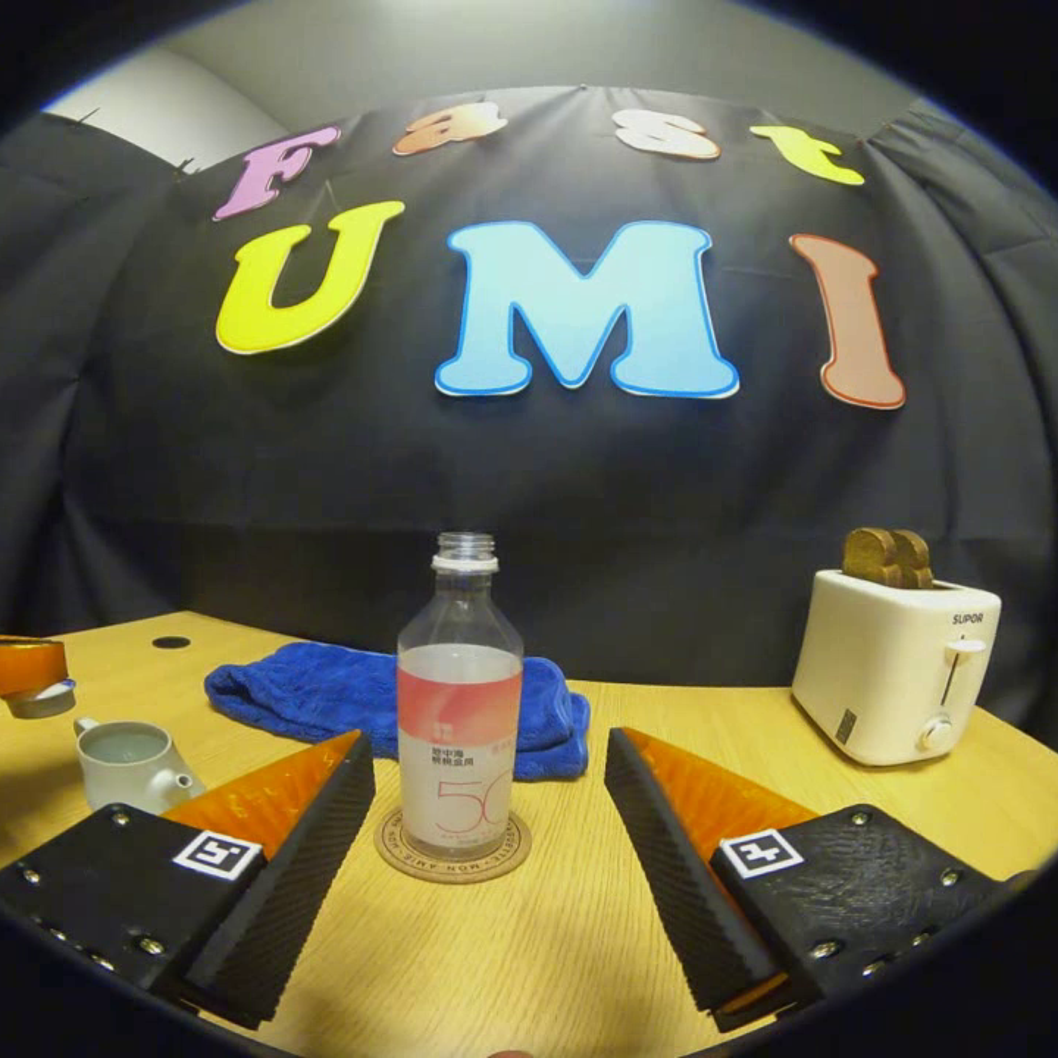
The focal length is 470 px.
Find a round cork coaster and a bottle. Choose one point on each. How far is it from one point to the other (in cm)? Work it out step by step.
Round cork coaster: at (450, 872), depth ≈ 18.2 cm
Bottle: at (457, 648), depth ≈ 18.5 cm
Gap across the image ≈ 14.2 cm
Depth gap = 18.5 − 18.2 = 0.3 cm
Total distance = √(gap across the image² + depth gap²) = √(14.2² + 0.3²) = 14.2 cm
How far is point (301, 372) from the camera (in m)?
0.59
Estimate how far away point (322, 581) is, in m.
0.60
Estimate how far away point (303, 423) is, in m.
0.59
